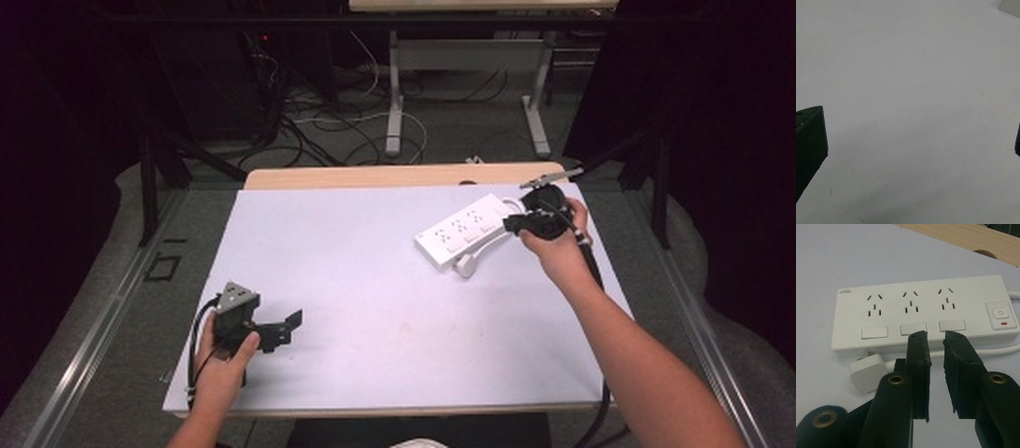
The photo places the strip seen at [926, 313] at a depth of 24 centimeters.
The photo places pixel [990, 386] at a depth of 7 centimeters.
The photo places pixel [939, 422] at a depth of 21 centimeters.
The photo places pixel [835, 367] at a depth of 24 centimeters.
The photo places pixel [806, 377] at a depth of 24 centimeters.
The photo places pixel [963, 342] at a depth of 9 centimeters.
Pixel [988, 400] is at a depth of 6 centimeters.
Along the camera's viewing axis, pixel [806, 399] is 23 centimeters out.
